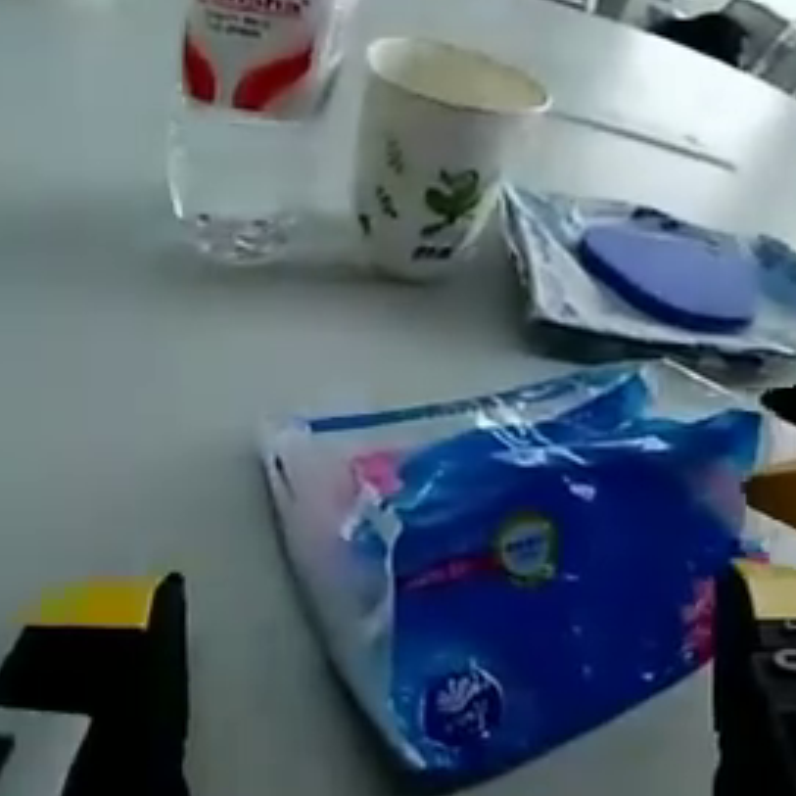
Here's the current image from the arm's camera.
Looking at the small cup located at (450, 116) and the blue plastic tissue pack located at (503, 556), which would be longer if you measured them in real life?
The blue plastic tissue pack
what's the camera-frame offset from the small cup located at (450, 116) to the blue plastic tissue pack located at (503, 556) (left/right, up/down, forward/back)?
1.1 cm to the right, 12.0 cm down, 5.4 cm back
